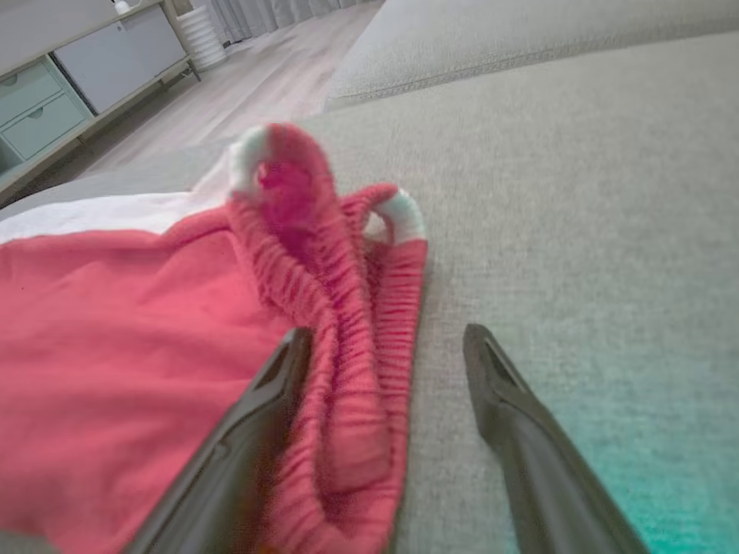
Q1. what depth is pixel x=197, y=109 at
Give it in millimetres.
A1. 2159 mm

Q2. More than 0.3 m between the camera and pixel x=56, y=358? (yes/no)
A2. no

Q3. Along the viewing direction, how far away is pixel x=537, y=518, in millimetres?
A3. 58 mm

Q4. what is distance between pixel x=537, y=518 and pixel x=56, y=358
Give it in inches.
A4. 6.3 in

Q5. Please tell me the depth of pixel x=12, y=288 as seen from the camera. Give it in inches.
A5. 7.4 in

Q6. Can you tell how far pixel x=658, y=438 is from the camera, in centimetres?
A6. 7.4 cm

